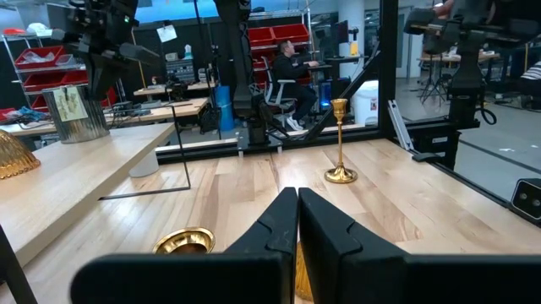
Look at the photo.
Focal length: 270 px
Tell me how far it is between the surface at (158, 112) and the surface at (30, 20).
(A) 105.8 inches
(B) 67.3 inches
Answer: A
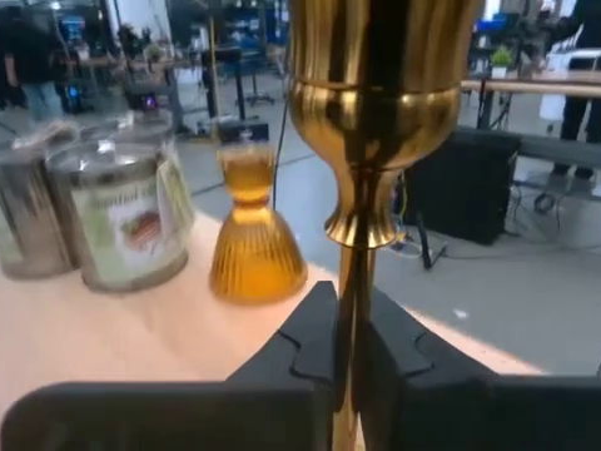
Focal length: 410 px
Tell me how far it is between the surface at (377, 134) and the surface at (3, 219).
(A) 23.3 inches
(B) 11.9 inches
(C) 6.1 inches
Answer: B
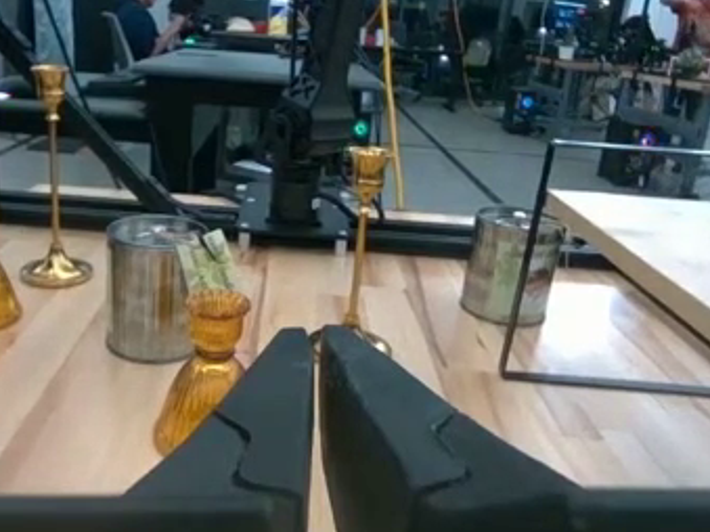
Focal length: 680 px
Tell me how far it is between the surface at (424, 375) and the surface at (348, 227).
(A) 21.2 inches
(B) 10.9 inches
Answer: B
